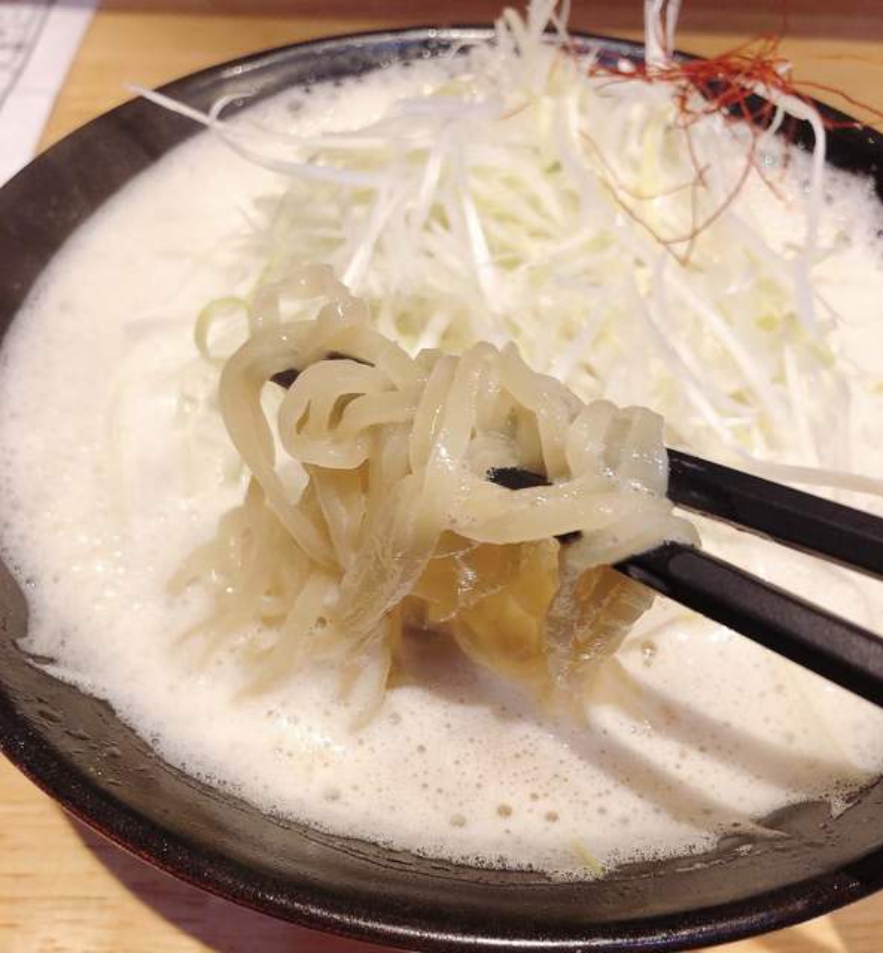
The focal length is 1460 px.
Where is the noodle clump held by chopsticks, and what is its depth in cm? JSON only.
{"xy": [425, 504], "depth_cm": 25.6}
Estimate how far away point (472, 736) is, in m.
0.297
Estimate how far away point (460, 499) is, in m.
0.255
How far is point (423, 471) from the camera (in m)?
0.257
